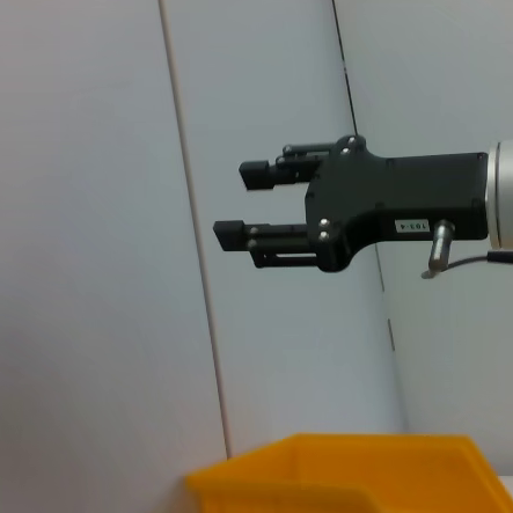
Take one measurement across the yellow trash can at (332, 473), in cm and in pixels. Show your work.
Real size: about 23.5 cm
Opposite edges: (192, 473), (495, 473)
Apparent size = 495 - 192 = 303 px
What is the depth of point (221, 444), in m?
0.620
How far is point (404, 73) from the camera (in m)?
0.953
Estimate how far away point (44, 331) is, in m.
0.496
